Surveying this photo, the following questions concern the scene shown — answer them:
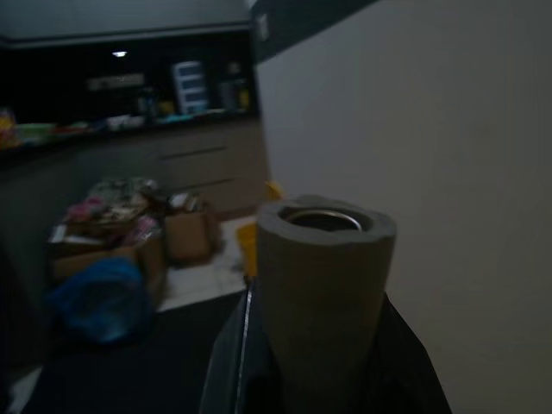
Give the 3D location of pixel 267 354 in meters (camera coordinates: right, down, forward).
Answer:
(-0.001, 0.027, 0.064)

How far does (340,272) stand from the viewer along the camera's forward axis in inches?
2.37

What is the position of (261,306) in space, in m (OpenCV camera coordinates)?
(-0.003, 0.020, 0.069)

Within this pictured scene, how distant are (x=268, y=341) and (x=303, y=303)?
11 millimetres

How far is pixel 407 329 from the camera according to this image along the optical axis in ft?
0.234

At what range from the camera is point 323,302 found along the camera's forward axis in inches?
2.44

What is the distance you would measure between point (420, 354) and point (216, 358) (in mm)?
38

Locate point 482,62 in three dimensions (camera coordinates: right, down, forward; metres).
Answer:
(0.238, -0.163, 0.398)

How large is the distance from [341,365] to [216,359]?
0.023m

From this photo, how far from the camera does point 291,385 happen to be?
6.5 centimetres

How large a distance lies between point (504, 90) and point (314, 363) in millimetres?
427

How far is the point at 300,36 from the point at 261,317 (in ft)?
3.087

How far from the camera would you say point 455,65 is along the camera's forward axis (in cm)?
43.5

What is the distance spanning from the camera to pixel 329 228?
75 millimetres

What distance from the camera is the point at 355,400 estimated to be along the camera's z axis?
66mm

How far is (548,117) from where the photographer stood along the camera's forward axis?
34.1cm

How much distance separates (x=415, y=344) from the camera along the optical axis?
6.8 cm

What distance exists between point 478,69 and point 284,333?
452 mm
